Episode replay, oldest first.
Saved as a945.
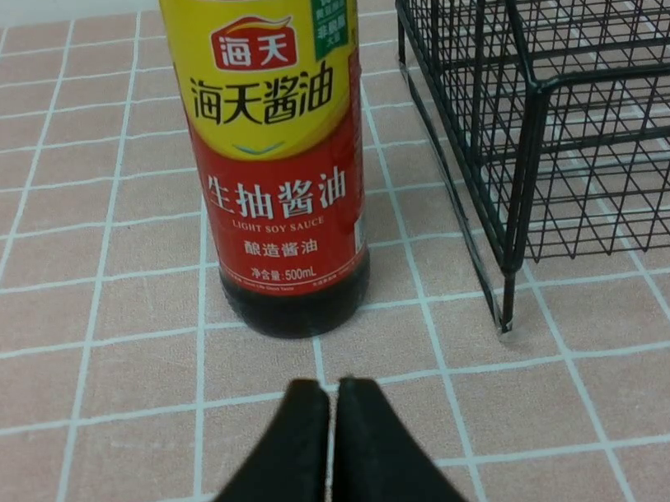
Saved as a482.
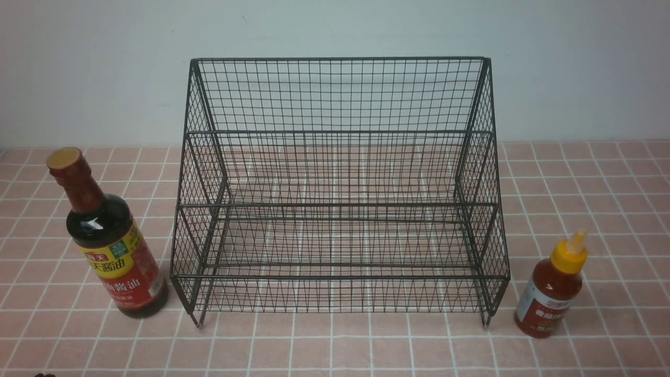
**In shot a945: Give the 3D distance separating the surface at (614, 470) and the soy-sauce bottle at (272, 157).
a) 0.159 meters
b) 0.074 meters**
a

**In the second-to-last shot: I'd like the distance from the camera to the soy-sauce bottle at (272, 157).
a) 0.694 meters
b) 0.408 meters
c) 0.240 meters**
c

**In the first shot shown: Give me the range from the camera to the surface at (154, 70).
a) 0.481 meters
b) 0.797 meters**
a

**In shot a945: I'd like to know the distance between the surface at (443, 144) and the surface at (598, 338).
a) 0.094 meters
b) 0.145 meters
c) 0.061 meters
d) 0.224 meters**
b

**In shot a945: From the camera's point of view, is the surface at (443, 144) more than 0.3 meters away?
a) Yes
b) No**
a

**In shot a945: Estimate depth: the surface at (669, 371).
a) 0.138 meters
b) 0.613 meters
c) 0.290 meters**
c

